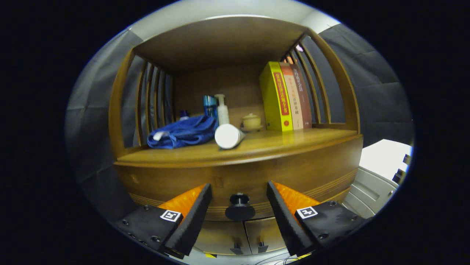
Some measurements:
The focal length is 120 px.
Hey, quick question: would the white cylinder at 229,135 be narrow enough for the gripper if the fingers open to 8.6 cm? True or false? true
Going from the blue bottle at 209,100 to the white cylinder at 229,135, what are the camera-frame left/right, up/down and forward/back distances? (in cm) 9.7 to the right / 16.3 down / 25.3 back
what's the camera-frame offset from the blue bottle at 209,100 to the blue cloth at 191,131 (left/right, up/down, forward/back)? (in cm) 0.1 to the left / 15.1 down / 17.0 back
